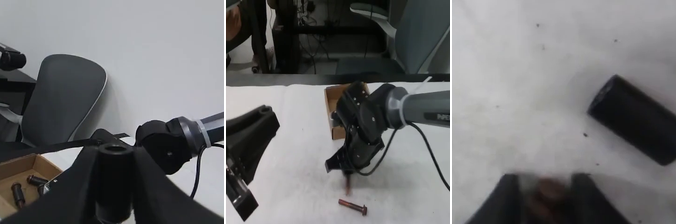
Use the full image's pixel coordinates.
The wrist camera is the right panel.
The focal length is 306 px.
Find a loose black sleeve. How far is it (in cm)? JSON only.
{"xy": [639, 128], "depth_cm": 10.6}
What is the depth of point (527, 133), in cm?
12.8
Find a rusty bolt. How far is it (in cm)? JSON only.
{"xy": [545, 195], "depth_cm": 11.3}
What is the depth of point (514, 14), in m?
0.126
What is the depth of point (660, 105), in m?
0.110
